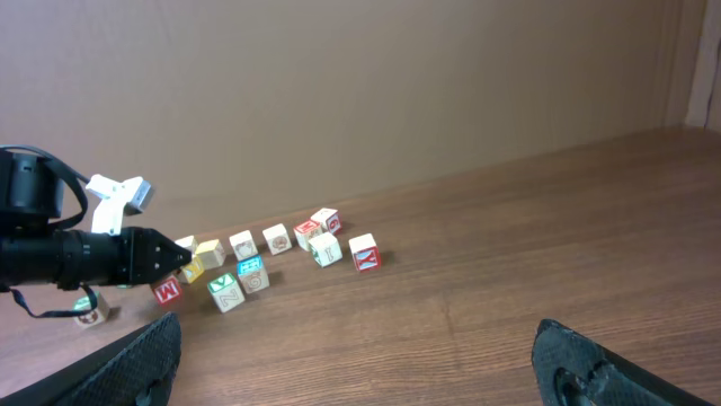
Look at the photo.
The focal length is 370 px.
Which side of the pale wooden alphabet-cube tower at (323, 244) do I put my fingers on to slide it closer to the gripper, left or right, in the camera view?
left

On which side of the pale wooden alphabet-cube tower, left or right as the camera sees it, should a brace go so it doesn't tip when the gripper pulls it sideways?
right

